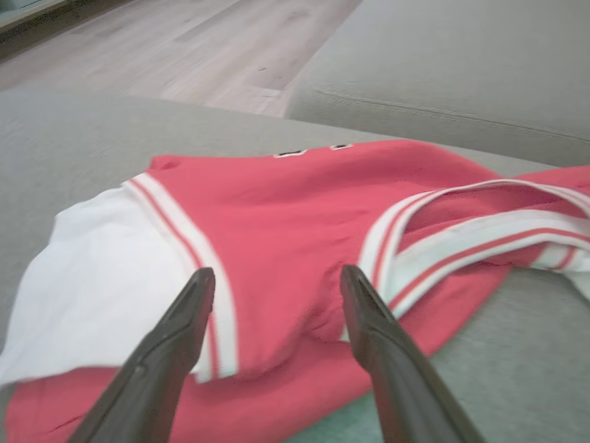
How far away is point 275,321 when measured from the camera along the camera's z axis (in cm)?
13.7

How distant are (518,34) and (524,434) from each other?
57.4cm

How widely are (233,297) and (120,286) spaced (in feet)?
0.22

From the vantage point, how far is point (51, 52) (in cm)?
166.2

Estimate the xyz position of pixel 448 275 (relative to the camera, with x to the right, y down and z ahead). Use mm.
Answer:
(84, 30, 176)

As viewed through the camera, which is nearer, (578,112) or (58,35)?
(578,112)

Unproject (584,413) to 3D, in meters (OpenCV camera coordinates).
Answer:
(0.130, 0.086, 0.136)

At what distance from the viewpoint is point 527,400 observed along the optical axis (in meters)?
0.14

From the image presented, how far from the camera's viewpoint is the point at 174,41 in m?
1.65

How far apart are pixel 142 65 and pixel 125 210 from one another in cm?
155.8

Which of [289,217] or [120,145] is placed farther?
[120,145]

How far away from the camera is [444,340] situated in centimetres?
15.6

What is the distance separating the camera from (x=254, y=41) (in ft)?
5.20

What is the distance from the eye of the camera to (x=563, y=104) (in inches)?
15.46

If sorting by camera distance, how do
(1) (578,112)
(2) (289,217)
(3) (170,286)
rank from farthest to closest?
(1) (578,112) > (2) (289,217) > (3) (170,286)

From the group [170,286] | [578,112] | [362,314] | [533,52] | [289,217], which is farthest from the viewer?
[533,52]

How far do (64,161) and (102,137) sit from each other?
48mm

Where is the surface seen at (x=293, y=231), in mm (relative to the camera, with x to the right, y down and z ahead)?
(-1, 6, 179)

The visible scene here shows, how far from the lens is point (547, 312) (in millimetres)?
172

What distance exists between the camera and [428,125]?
0.41 metres

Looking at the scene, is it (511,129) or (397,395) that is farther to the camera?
(511,129)

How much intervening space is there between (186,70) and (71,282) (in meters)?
1.44

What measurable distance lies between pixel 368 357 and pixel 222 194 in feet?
0.49
